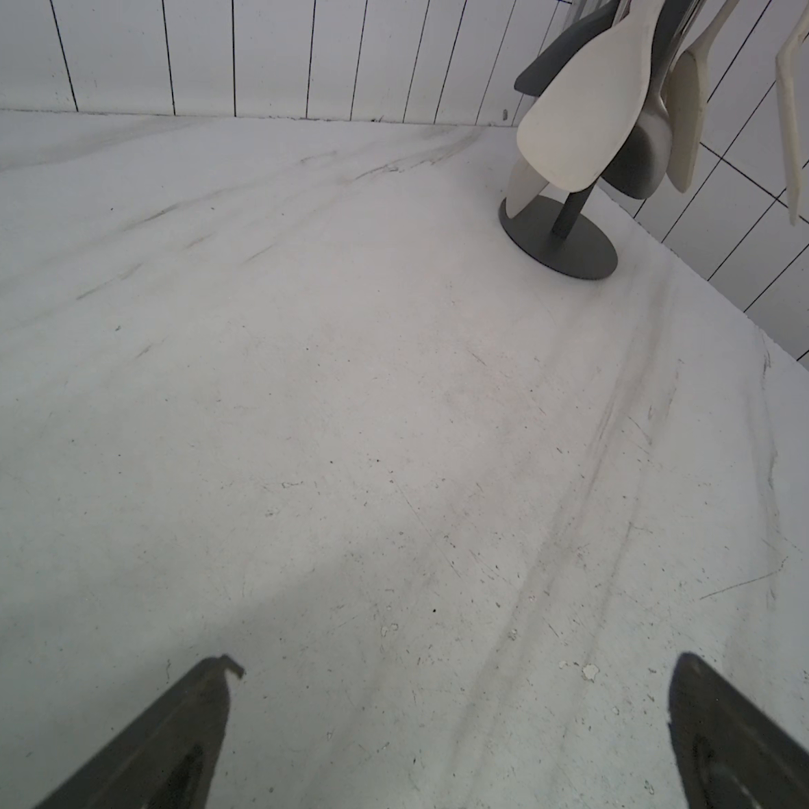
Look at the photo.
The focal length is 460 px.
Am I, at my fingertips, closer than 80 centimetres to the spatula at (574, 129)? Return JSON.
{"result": true}
